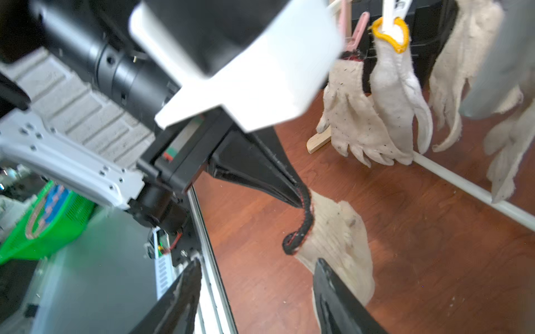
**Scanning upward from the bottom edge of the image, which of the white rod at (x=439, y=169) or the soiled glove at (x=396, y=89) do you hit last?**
the soiled glove

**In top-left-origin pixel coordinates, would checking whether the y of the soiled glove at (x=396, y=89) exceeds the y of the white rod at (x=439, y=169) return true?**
no

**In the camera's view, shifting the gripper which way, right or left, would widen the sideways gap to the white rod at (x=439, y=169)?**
left

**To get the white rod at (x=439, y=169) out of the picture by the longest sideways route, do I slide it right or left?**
left

